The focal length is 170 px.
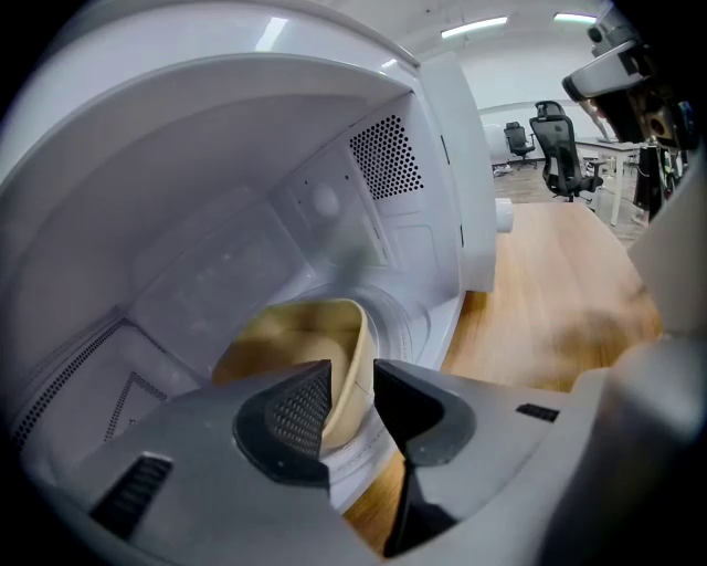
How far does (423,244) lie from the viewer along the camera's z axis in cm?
14.7

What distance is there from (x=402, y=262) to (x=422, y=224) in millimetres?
51

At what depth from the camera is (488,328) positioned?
153 mm

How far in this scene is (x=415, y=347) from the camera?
0.140 metres

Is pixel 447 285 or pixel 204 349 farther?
pixel 204 349

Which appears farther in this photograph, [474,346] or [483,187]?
[474,346]

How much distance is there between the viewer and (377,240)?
17.7 cm

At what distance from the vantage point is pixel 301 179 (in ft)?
0.590

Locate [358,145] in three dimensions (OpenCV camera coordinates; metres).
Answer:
(0.005, -0.112, 0.116)

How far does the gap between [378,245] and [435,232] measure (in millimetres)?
66

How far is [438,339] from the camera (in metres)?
0.137

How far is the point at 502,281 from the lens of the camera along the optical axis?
18.6 centimetres

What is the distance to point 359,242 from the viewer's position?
196 millimetres

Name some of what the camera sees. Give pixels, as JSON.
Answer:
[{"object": "microwave", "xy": [198, 189]}, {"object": "wooden desk", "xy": [552, 287]}, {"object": "tan container", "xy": [292, 336]}]

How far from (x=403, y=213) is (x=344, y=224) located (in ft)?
0.251

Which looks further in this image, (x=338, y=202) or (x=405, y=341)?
(x=338, y=202)

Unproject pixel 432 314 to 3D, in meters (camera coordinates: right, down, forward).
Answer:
(0.081, 0.035, 0.158)
